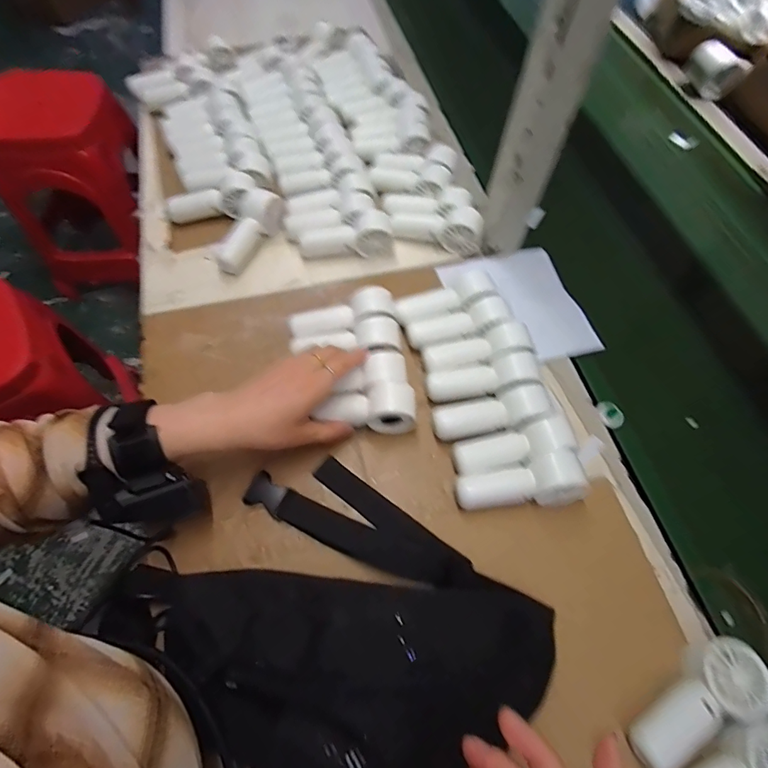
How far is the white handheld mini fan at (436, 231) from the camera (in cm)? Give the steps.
Edges: (392, 232), (483, 223)
True size ~ 11.0 cm
Size in pixels = sqrt((483 - 392)**2 + (232 - 223)**2) = 91 px
Focal length ~ 450 px
Depth = focal length * true size / size in pixels = 450 * 11.0 / 91 = 54.4 cm
